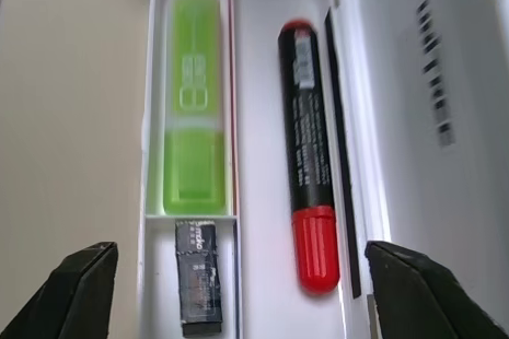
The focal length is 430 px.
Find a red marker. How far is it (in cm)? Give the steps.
Position in the image: (303, 98)
Edge pixels: (288, 158), (328, 155)
Size in the image = sqrt((328 - 288)^2 + (158 - 155)^2) = 40 px
Physical size ≈ 1.7 cm
Depth = focal length * physical size / size in the image = 430 * 1.7 / 40 = 18.3 cm
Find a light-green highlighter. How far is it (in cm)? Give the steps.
Position in the image: (194, 139)
Edge pixels: (168, 104), (221, 104)
Size in the image = 221 - 168 = 53 px
Physical size ≈ 2.3 cm
Depth = focal length * physical size / size in the image = 430 * 2.3 / 53 = 18.7 cm
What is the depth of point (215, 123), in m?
0.184
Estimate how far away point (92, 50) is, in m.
0.206
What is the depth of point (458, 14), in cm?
11.8
